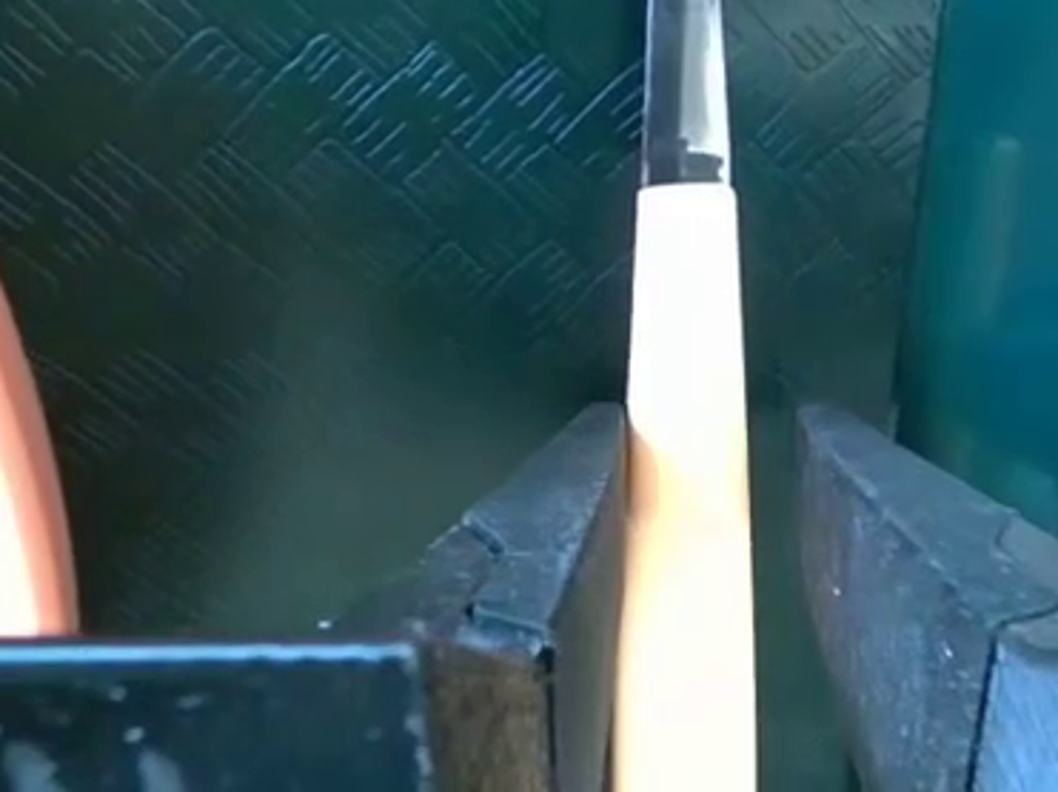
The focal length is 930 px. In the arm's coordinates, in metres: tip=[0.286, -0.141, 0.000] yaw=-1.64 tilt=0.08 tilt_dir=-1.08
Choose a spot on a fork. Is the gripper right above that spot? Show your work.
Fork: pixel (688, 309)
Going straight down, the gripper lands at: (719, 439)
Offset right in the image ≈ -0.004 m
Offset up in the image ≈ 0.019 m
Image right, in the arm's axes = (cos(yaw), sin(yaw)) = (cos(-1.64), sin(-1.64)) = (-0.069, -0.998)
Image up, in the arm's axes = (-sin(yaw), cos(yaw)) = (0.998, -0.069)
Move = offset right × image right + offset up × image up = -0.004 × (-0.069, -0.998) + 0.019 × (0.998, -0.069) = (0.019, 0.003) m
Target = tip + move = (0.286, -0.141) + (0.019, 0.003) = (0.305, -0.138) m
Length of the move = √(0.019² + 0.003²) = 0.019 m
Lined up (within 0.02 m)? 0.019 < 0.02, so yes
